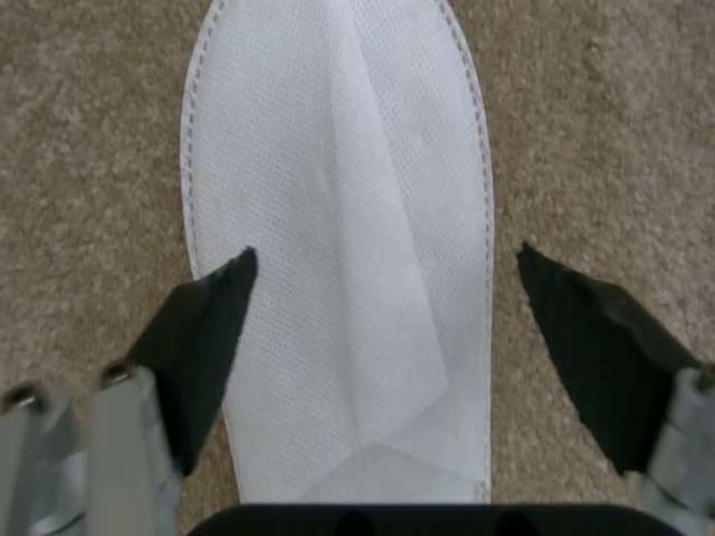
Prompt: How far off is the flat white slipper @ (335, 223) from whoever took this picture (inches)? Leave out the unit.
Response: 5.3

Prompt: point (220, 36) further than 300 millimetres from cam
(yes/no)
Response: No.

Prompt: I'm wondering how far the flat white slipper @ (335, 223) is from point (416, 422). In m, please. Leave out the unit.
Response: 0.064

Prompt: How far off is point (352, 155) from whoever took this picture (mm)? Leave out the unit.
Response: 133

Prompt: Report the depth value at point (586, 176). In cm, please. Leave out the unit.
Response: 14.5

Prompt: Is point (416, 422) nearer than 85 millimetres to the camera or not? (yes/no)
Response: No.

